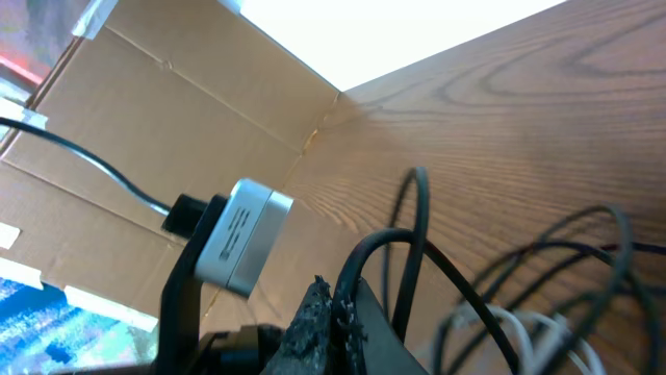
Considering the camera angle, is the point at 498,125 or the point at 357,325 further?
the point at 498,125

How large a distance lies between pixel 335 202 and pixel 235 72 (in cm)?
50.1

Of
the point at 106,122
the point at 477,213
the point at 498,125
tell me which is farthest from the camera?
the point at 106,122

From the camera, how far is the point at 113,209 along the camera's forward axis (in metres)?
0.829

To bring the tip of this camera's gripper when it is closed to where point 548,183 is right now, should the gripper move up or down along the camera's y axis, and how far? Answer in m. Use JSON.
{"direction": "up", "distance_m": 0.036}

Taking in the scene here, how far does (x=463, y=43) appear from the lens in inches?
21.27

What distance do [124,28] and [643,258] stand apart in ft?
3.238

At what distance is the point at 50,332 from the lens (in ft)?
2.681

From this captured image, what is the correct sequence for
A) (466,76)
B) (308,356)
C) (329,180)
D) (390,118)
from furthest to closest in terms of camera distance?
(329,180)
(390,118)
(466,76)
(308,356)

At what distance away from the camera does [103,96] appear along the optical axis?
79.2cm

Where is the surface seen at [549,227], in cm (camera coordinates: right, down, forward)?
(17.2, 3.3, 26.2)

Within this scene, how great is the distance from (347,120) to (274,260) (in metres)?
0.368

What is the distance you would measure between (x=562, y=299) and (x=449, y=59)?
43.0 cm

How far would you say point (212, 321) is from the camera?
847 mm

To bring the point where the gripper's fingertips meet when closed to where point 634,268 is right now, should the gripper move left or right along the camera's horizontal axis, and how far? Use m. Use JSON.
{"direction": "right", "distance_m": 0.186}

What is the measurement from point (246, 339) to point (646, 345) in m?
0.213

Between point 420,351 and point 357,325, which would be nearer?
point 357,325

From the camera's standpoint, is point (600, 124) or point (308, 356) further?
point (600, 124)

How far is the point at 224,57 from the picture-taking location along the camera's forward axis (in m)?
0.878

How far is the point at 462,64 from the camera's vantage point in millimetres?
507

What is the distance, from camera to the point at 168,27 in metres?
0.821

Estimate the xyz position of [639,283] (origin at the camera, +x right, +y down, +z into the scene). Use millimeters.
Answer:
(184, 58, 198)

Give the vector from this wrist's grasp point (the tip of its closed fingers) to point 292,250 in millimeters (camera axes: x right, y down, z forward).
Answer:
(-72, 92, 567)

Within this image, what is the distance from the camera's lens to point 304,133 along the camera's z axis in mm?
979

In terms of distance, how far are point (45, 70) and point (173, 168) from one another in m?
0.338

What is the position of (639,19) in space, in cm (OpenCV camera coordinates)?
(27.3, -14.6, 29.5)

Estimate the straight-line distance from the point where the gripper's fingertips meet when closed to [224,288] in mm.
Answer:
50
